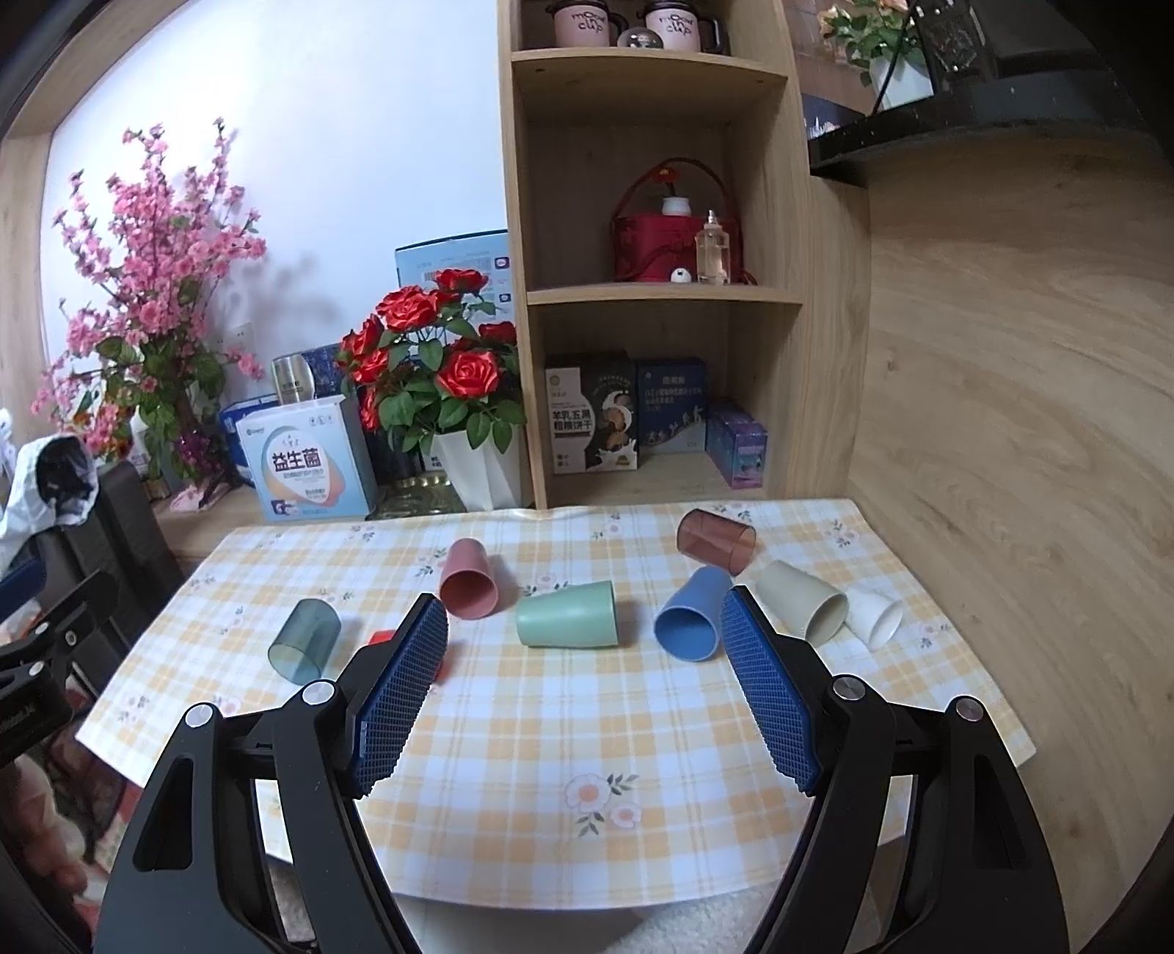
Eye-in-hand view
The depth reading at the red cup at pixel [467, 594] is 55 cm.
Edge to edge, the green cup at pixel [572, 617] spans 6 cm.
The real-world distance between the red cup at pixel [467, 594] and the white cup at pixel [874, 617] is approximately 49 cm.
